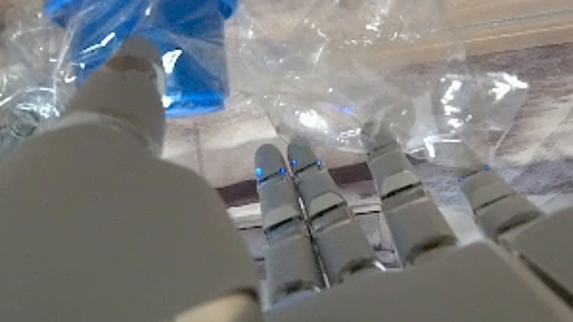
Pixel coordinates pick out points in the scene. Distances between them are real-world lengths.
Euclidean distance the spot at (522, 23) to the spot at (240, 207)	46.2 centimetres
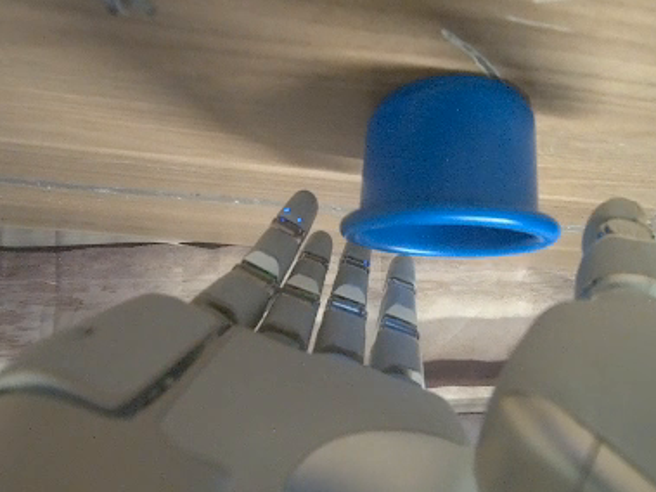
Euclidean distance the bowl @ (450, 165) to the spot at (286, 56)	6.1 centimetres
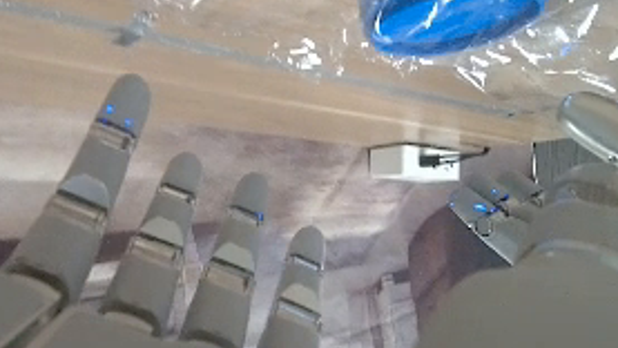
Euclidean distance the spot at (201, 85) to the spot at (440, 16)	31.7 centimetres
